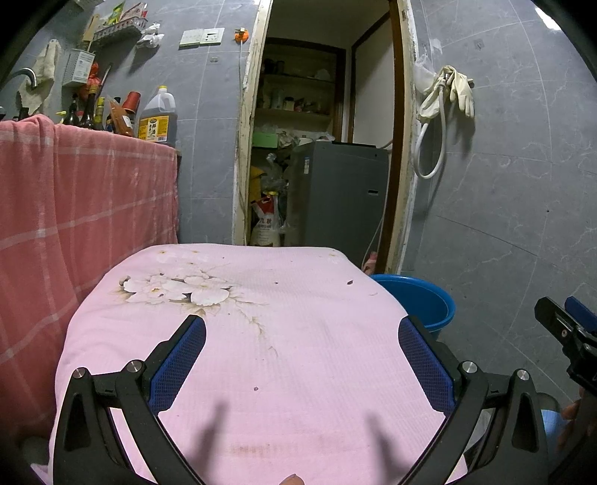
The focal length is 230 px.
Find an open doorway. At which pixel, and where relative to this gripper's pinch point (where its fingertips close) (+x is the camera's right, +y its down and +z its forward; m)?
(320,149), offset (0.111, -0.576, 1.004)

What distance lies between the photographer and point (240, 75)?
0.638 metres

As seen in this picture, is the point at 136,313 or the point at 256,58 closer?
the point at 136,313

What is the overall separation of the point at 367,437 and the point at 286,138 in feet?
6.814

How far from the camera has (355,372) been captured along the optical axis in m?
0.177

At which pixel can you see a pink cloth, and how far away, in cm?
[283,335], 21.6 cm

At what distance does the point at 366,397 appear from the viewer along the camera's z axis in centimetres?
15.1

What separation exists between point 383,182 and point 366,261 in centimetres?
51.2

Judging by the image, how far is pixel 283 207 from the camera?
1798mm

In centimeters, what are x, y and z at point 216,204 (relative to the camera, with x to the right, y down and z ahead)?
(-30.3, -17.1, 78.6)

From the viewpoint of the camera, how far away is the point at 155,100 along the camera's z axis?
0.540 meters

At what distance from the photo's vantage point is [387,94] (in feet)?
3.947

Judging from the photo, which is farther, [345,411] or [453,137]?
[453,137]

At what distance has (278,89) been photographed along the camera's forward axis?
5.732ft

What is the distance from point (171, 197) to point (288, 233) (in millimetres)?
1102

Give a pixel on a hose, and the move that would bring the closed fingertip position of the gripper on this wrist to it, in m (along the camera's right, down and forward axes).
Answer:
(443, 127), offset (0.591, -0.542, 0.567)

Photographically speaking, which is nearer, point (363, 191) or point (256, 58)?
point (256, 58)

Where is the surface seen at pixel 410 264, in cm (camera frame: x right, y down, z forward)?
(55.2, 6.6, 104.0)

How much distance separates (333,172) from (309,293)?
1032 mm

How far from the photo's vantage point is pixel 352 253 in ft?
4.574
